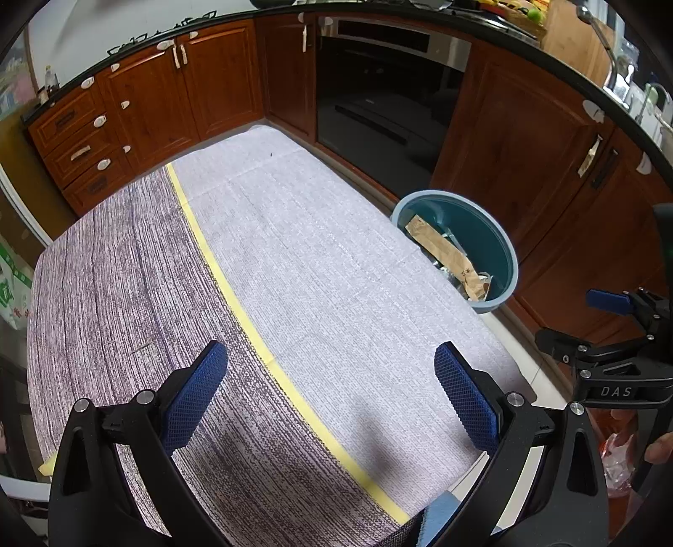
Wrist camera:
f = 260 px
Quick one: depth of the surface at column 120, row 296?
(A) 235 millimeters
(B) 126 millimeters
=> (A)
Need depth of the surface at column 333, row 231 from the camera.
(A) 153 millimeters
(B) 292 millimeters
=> (B)
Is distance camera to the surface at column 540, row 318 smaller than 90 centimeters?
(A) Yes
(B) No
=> (A)
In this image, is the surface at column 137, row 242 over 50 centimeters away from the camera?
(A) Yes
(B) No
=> (B)
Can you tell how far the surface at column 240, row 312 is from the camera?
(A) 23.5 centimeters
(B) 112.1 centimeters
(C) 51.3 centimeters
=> (A)
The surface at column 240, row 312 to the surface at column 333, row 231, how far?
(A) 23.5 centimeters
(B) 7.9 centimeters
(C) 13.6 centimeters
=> (C)
